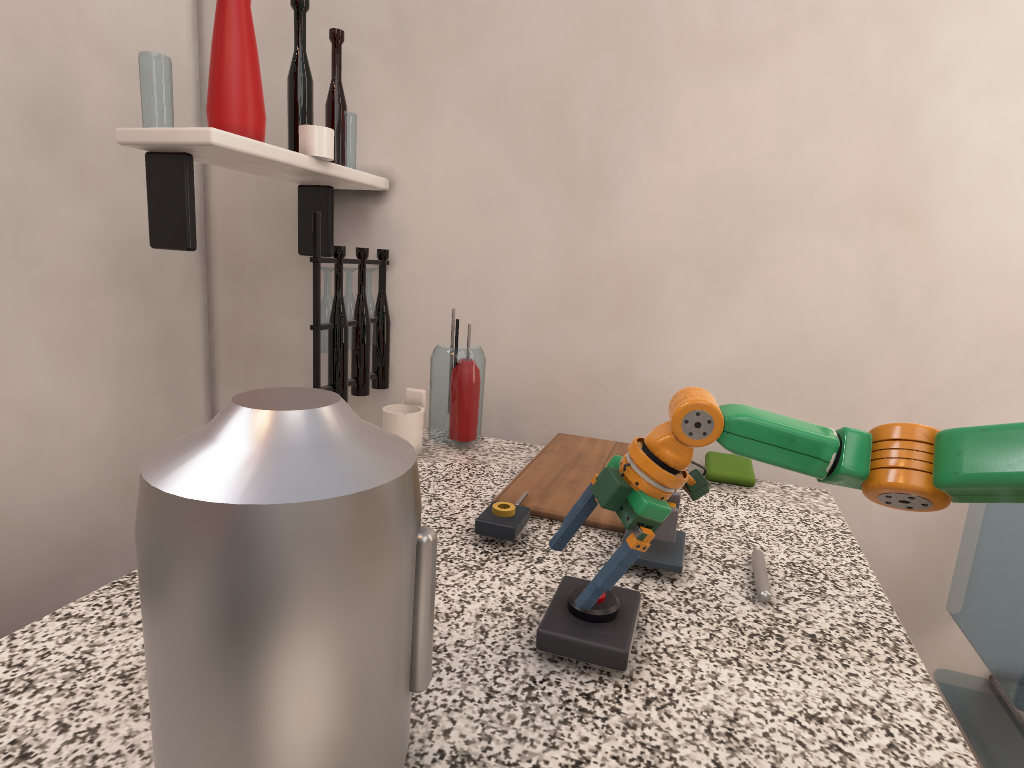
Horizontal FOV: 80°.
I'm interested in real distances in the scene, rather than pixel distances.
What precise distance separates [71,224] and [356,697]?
150.0 centimetres

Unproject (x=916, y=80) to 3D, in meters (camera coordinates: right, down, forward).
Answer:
(0.799, -0.600, 1.195)

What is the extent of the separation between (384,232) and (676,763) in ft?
4.56

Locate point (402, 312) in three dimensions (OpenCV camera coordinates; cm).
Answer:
(-29.5, -19.3, 163.0)

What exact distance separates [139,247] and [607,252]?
1.22 metres

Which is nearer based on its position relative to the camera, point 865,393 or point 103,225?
point 865,393

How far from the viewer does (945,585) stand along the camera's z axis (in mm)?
1333

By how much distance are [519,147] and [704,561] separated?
3.405ft

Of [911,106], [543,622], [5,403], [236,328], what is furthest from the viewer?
[236,328]

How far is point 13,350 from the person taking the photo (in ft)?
4.36

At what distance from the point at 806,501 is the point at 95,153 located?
177.3 centimetres

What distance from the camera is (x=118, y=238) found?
1529mm

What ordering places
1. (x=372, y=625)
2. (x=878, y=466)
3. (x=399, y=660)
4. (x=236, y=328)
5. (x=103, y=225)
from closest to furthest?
1. (x=372, y=625)
2. (x=399, y=660)
3. (x=878, y=466)
4. (x=103, y=225)
5. (x=236, y=328)

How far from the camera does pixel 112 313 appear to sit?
1538mm

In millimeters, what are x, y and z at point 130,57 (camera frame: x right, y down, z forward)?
(-947, -810, 1502)

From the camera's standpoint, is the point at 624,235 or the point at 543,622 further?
the point at 624,235

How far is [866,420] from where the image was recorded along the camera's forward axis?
1.33 metres

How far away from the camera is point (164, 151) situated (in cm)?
112.9

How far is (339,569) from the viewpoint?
0.36m

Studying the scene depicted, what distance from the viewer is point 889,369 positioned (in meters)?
1.29

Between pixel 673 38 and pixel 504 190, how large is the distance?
1.614 feet

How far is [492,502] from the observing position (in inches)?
38.68

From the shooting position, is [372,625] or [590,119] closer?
[372,625]
